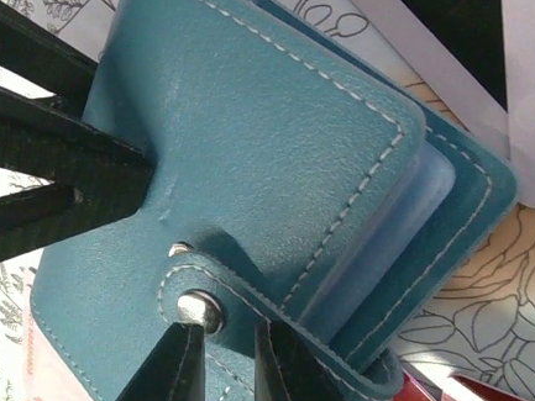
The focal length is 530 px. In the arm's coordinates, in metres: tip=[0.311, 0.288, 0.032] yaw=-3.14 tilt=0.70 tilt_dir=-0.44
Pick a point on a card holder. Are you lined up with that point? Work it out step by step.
Card holder: pixel (283, 138)
Spot straight below the gripper: (245, 343)
Gap right in the image ≈ 0.007 m
Gap up in the image ≈ 0.038 m
Image right, in the arm's axes = (cos(yaw), sin(yaw)) = (cos(-3.14), sin(-3.14)) = (-1.000, -0.002)
Image up, in the arm's axes = (-sin(yaw), cos(yaw)) = (0.002, -1.000)
Move = gap right * image right + gap up * image up = 0.007 * (-1.000, -0.002) + 0.038 * (0.002, -1.000) = (-0.007, -0.038) m
New position = tip + move = (0.311, 0.288) + (-0.007, -0.038) = (0.304, 0.250) m
Distance to move = sqrt((-0.007)^2 + (-0.038)^2) = 0.039 m
Lined up (within 0.02 m)? 0.039 >= 0.02, so no
